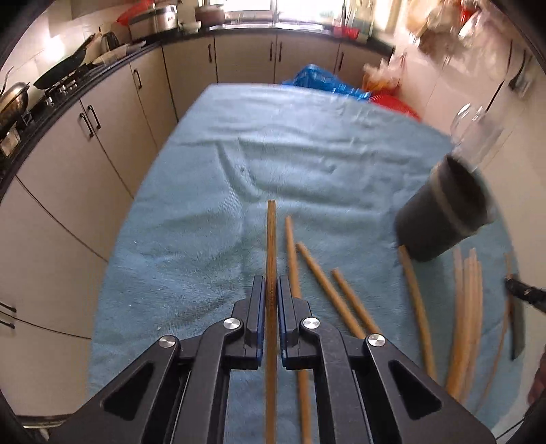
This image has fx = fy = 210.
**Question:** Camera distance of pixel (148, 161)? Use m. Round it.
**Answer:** 1.10 m.

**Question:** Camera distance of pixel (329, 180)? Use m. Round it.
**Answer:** 0.25 m.

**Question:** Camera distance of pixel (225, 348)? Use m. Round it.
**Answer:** 0.06 m.

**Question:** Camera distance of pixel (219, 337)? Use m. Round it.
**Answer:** 0.06 m.

